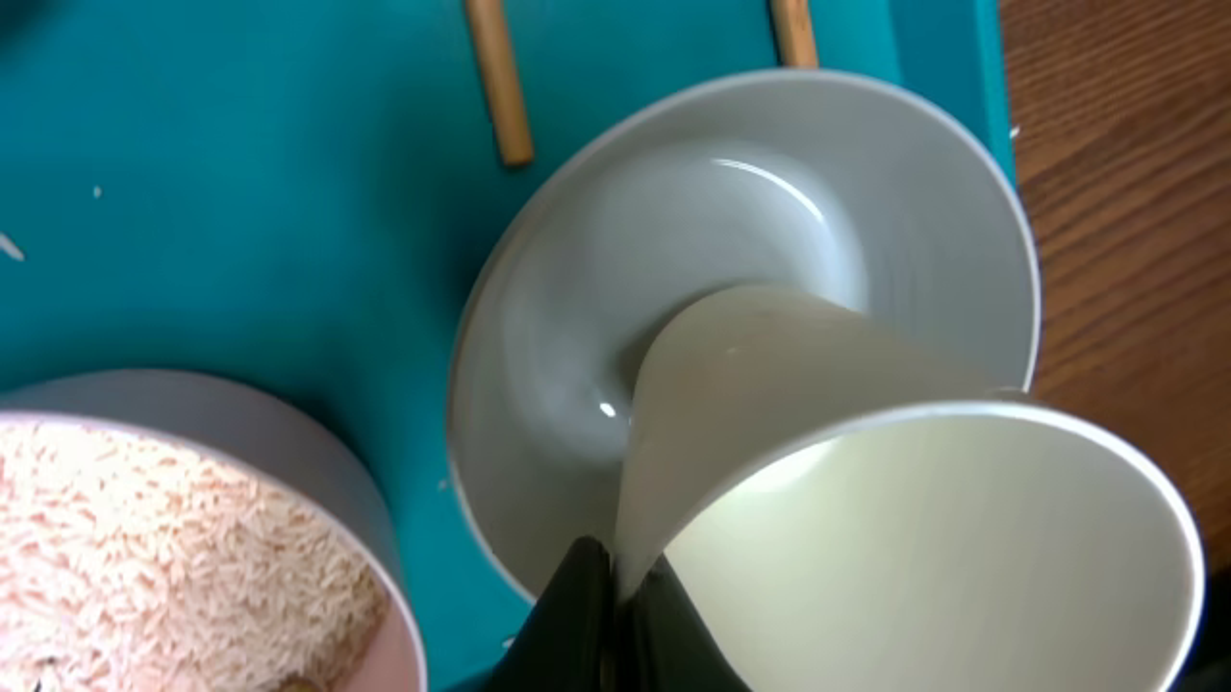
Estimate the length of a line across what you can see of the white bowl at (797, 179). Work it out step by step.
Actual size ≈ 11.0 cm
Edges: (448, 412), (1002, 175)
Size in the image = √((1002 − 448)² + (412 − 175)²) = 603 px
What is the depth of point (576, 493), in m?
0.15
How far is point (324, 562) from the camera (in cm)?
14.8
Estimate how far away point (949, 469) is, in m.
0.12
